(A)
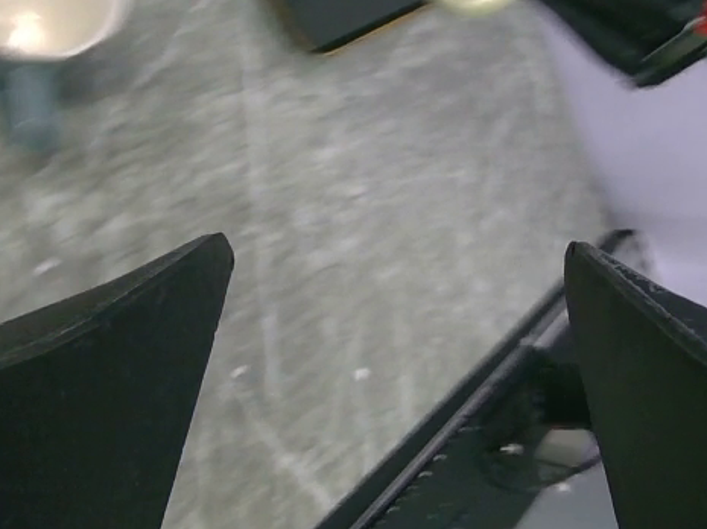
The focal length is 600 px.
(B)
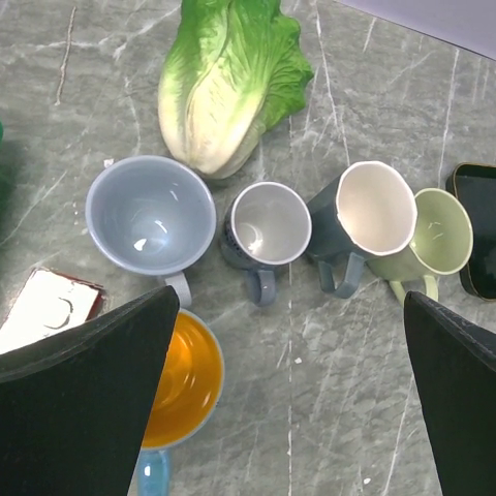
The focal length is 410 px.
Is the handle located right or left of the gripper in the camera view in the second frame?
Right.
